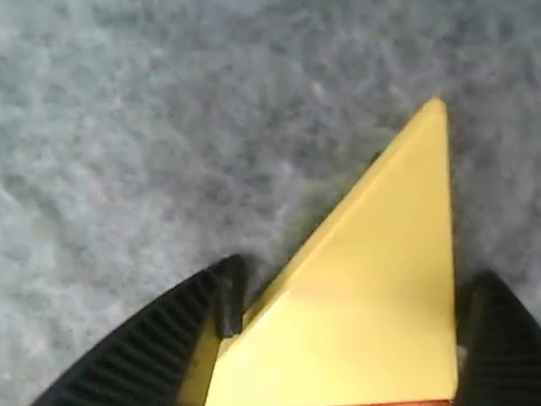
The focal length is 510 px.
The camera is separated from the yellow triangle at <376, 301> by 11.0 centimetres.
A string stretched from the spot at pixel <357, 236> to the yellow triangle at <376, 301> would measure 1.5 centimetres.
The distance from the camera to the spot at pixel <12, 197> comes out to 11.8 centimetres.
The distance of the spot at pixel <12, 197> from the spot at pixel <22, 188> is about 0.4 centimetres.
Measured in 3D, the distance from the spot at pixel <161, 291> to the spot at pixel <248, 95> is 5.3 centimetres.
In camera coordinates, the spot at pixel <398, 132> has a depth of 10.2 centimetres.
